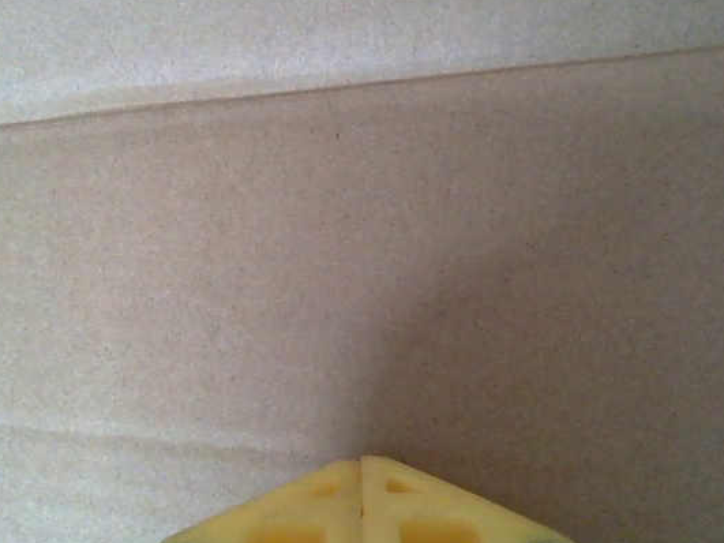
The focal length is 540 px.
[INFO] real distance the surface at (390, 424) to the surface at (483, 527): 1.2 in
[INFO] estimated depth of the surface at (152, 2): 4.7 in
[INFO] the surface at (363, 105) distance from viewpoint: 4.0 in
